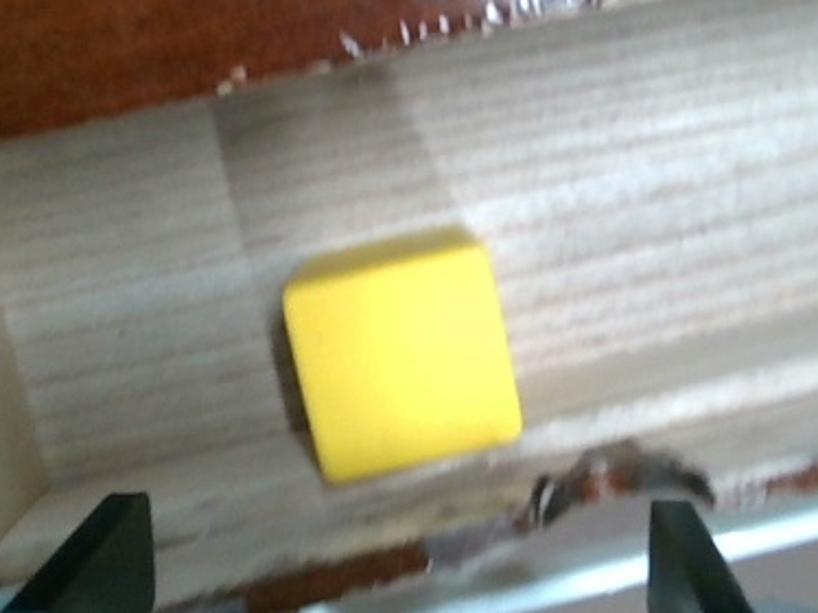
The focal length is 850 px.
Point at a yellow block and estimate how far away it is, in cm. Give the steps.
Pixel: (399, 340)
Opposite edges: (300, 376), (504, 328)
Apparent size = sqrt((504 - 300)^2 + (376 - 328)^2) = 210 px
Physical size: about 5.1 cm
Distance = focal length * physical size / apparent size = 850 * 5.1 / 210 = 20.6 cm
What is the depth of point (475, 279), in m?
0.205
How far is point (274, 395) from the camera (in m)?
0.248
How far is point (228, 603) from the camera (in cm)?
18.5
